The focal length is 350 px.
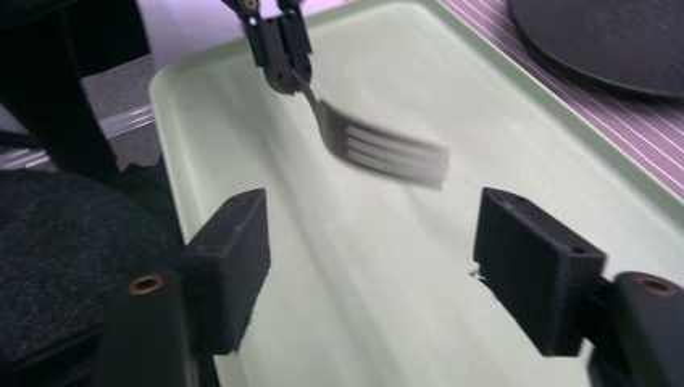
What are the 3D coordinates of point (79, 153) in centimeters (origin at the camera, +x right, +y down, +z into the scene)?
(-31.4, -4.7, 41.8)

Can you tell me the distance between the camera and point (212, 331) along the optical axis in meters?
0.07

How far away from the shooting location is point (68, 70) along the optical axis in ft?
1.19

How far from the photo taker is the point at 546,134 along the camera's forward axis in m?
0.24

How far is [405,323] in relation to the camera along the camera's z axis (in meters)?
0.19

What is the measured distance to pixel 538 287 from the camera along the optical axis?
78 mm

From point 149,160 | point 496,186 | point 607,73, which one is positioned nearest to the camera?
point 496,186

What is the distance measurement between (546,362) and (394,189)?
12.3cm

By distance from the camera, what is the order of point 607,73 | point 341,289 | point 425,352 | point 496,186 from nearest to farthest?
point 425,352 < point 341,289 < point 496,186 < point 607,73

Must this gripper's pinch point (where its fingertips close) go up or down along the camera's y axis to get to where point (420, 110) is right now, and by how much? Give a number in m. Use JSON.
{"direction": "up", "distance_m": 0.069}

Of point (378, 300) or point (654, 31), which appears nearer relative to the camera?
point (378, 300)

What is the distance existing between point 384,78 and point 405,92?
0.02 metres

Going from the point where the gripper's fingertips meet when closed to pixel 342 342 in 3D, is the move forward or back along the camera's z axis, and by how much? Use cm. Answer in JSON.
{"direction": "forward", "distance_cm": 7.0}

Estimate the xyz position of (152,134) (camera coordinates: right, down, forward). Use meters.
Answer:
(-0.658, -0.204, 1.217)

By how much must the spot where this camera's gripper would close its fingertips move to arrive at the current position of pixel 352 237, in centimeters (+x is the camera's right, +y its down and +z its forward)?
(-0.2, 2.1, 10.2)

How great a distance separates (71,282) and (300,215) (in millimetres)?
135

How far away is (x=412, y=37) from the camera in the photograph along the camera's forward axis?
312 millimetres

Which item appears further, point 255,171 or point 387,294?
point 255,171

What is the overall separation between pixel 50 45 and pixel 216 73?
18.5 centimetres

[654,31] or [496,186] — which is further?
[654,31]

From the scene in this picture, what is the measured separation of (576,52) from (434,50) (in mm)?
108

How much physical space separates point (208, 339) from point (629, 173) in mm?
256

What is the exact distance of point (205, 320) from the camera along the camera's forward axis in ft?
0.23

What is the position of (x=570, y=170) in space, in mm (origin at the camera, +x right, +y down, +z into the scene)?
(149, -15, 227)

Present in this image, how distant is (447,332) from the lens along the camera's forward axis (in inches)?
7.16

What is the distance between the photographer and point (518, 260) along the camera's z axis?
85 mm

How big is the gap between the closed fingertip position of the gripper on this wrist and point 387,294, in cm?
9.8
